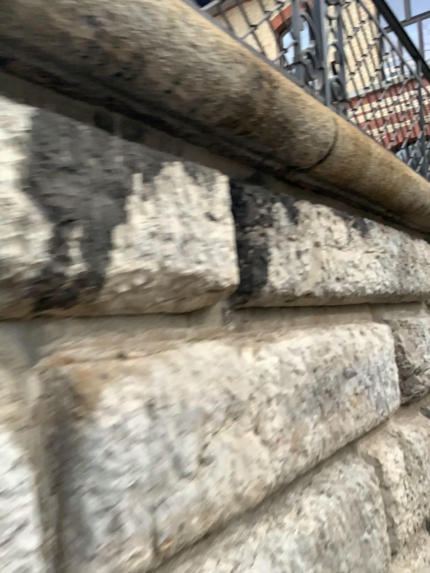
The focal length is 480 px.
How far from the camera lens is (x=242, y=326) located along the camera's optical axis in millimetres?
1228

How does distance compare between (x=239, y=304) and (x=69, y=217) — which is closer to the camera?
(x=69, y=217)

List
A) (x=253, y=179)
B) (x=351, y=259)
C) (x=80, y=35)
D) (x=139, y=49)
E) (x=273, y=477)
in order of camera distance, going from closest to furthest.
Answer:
(x=80, y=35) → (x=139, y=49) → (x=273, y=477) → (x=253, y=179) → (x=351, y=259)

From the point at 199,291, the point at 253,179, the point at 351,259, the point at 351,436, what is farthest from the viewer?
the point at 351,259

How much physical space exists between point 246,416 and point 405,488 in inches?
41.5

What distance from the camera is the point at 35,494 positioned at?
2.12 feet

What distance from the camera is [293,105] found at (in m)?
1.19

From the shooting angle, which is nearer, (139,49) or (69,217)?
(69,217)

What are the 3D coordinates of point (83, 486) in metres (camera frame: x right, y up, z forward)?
(-0.20, -0.32, 0.74)

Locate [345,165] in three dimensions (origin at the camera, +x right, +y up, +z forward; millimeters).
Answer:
(425, 373, 1561)

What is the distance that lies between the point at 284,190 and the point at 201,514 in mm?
965

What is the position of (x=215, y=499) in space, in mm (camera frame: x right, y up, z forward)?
(2, -422, 924)

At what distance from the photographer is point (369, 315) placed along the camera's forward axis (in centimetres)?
196

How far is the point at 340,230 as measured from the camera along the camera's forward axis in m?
1.65

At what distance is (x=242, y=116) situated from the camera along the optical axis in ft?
3.54

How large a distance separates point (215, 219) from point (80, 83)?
0.39 m

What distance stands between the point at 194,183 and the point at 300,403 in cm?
63

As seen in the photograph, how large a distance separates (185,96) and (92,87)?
0.18m

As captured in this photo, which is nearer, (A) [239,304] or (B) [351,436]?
(A) [239,304]

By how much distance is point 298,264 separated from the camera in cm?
137

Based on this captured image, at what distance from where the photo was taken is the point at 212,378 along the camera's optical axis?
982mm

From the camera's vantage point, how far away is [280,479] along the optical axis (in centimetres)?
111

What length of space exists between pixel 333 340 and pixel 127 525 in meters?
0.89
